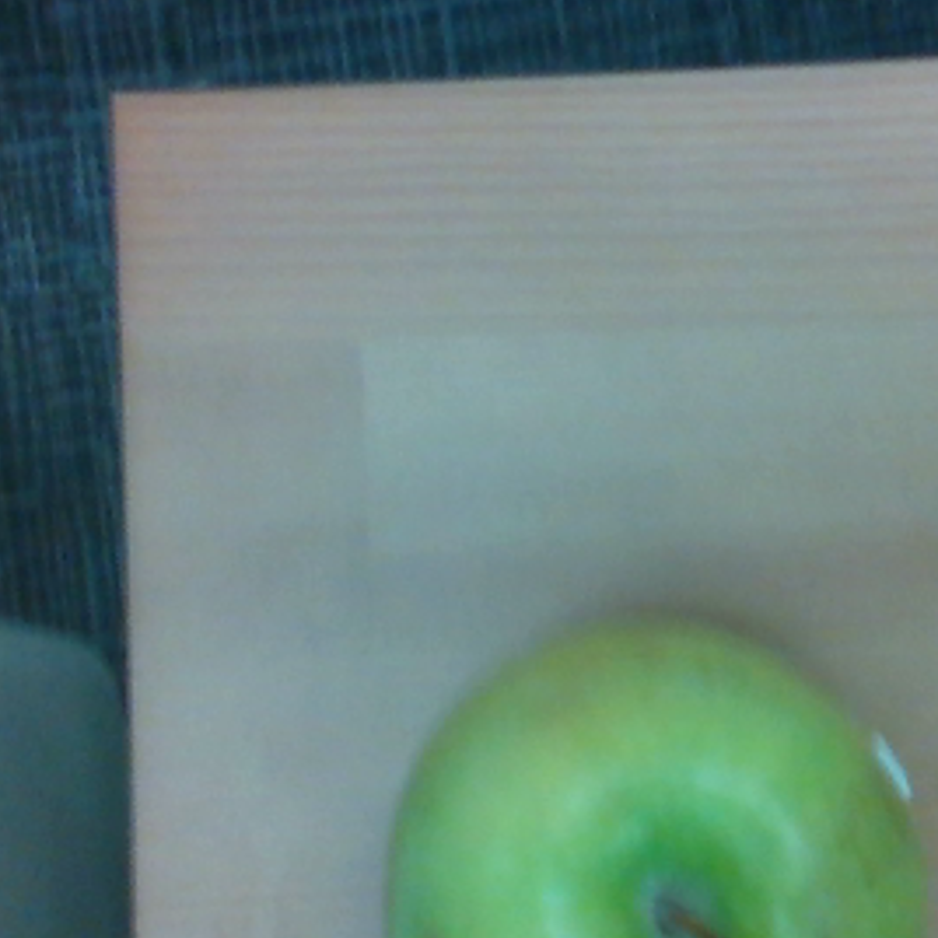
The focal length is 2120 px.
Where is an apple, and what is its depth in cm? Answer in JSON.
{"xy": [656, 866], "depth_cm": 25.6}
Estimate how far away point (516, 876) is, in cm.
25.5
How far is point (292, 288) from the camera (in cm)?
32.3
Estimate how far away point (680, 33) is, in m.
0.783
